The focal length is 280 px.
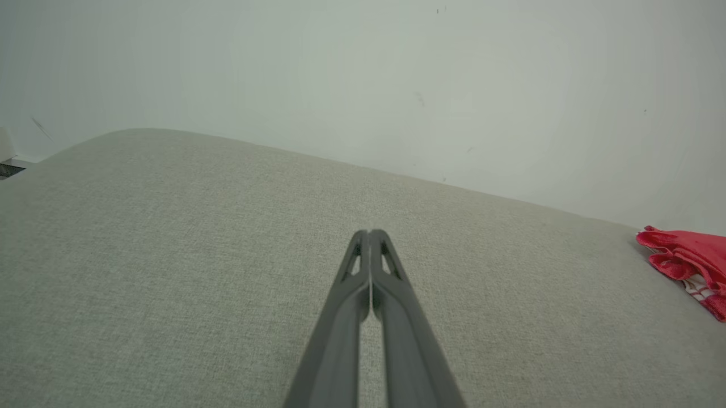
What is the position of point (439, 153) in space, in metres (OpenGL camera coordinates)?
(0.186, 0.155, -0.676)

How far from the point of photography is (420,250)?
26.3cm

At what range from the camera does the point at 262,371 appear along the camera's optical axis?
0.154m

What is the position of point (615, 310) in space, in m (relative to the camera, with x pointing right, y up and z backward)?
(0.245, -0.092, -0.258)

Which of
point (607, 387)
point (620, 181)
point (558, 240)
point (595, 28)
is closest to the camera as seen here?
point (607, 387)

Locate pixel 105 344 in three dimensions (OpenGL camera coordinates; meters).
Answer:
(-0.145, -0.072, -0.148)

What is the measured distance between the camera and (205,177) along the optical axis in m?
0.294

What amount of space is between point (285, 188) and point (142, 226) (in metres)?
0.133

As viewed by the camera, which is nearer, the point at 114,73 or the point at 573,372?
the point at 573,372

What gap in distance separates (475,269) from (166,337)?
0.244m

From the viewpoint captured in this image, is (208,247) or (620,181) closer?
(208,247)

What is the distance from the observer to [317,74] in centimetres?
57.7

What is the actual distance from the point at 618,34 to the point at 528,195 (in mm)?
390

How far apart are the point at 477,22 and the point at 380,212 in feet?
1.607

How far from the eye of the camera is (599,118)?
0.635 m

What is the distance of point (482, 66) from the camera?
575 millimetres

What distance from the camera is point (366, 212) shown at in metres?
0.300

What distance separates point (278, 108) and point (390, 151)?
27.4cm

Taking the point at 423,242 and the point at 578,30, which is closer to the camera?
the point at 423,242

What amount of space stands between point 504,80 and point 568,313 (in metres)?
0.533

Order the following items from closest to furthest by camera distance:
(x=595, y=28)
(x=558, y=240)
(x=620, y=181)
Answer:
(x=558, y=240) < (x=595, y=28) < (x=620, y=181)

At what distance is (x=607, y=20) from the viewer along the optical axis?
0.532m

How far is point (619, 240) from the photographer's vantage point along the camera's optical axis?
1.368 feet
